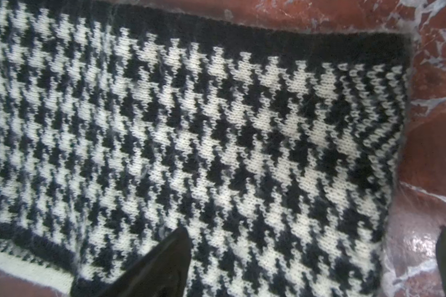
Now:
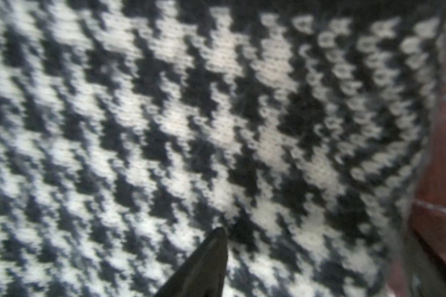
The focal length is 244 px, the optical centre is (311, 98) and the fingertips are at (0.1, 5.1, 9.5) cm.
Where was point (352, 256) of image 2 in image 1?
[363, 203]
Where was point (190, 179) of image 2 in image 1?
[263, 159]
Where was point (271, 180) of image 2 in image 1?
[316, 154]
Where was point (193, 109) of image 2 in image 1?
[275, 113]
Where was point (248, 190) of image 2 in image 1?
[301, 164]
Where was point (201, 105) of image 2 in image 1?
[281, 110]
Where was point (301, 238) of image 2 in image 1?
[332, 195]
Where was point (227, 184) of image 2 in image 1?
[287, 161]
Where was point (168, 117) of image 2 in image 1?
[259, 118]
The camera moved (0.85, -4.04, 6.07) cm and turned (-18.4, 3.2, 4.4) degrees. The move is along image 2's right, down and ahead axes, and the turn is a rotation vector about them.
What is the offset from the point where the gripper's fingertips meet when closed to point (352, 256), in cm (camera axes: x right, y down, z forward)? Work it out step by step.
In image 1: (363, 203)
Lens distortion: small
Without the rotation = (363, 203) rotated by (18.4, -3.2, -4.4) degrees = (350, 115)
Disparity in y = 115 - 256 = -141 px
Pixels from centre = 115 - 98 = 17 px
Depth = (focal length × move down - pixels from centre × move ahead) / disparity = (244 × (-4.04) - 17 × 6.07) / (-141) = (-985.76 - 103.19) / (-141) = -1088.95 / (-141) = 7.7 cm
Right of the camera ≈ 1.3 cm
Down from the camera ≈ 4.7 cm
From the fingertips = (right, down, depth) - fingertips = (1.3, 4.7, 7.7) - (0.1, 5.1, 9.5) = (1.2, -0.4, -1.8) cm
Would the fingertips close on that exact spot? maybe
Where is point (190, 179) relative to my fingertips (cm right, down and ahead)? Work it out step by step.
In image 1: (263, 159)
Lens distortion: small
Without the rotation = (263, 159) rotated by (18.4, -3.2, -4.4) degrees = (252, 84)
Disparity in y = 84 - 179 = -95 px
Pixels from centre = 84 - 98 = -14 px
Depth = (focal length × move down - pixels from centre × move ahead) / disparity = (244 × (-4.04) - (-14) × 6.07) / (-95) = (-985.76 - (-84.98)) / (-95) = -900.78 / (-95) = 9.5 cm
Right of the camera ≈ -4.7 cm
Down from the camera ≈ 2.9 cm
From the fingertips = (right, down, depth) - fingertips = (-4.7, 2.9, 9.5) - (0.1, 5.1, 9.5) = (-4.8, -2.2, 0.0) cm
Would the fingertips close on that exact spot? no
